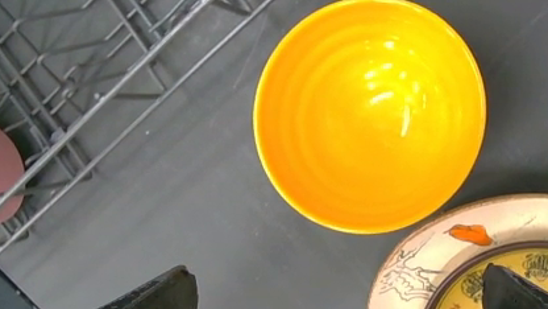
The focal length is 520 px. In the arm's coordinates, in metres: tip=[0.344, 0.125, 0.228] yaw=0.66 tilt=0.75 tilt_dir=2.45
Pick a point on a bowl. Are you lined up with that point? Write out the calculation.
Bowl: pixel (370, 118)
Where the gripper would land if lowered straight down: (390, 208)
Error right in the picture ≈ -0.018 m
Error up in the picture ≈ 0.049 m
Picture right, in the arm's axes = (cos(yaw), sin(yaw)) = (cos(0.66), sin(0.66)) = (0.790, 0.613)
Picture up, in the arm's axes = (-sin(yaw), cos(yaw)) = (-0.613, 0.790)
Move = error right × picture right + error up × picture up = -0.018 × (0.790, 0.613) + 0.049 × (-0.613, 0.790) = (-0.044, 0.028) m
New position = tip + move = (0.344, 0.125) + (-0.044, 0.028) = (0.300, 0.153) m
Distance to move = √((-0.044)² + 0.028²) = 0.052 m
Lined up (within 0.02 m)? 0.052 ≥ 0.02, so no
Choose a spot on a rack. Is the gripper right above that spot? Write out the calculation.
Rack: pixel (66, 37)
Where the gripper would land if lowered straight down: (390, 208)
Error right in the picture ≈ -0.260 m
Error up in the picture ≈ 0.109 m
Picture right, in the arm's axes = (cos(yaw), sin(yaw)) = (cos(0.66), sin(0.66)) = (0.790, 0.613)
Picture up, in the arm's axes = (-sin(yaw), cos(yaw)) = (-0.613, 0.790)
Move = error right × picture right + error up × picture up = -0.260 × (0.790, 0.613) + 0.109 × (-0.613, 0.790) = (-0.272, -0.073) m
New position = tip + move = (0.344, 0.125) + (-0.272, -0.073) = (0.072, 0.052) m
Distance to move = √((-0.272)² + (-0.073)²) = 0.282 m
Lined up (within 0.02 m)? 0.282 ≥ 0.02, so no
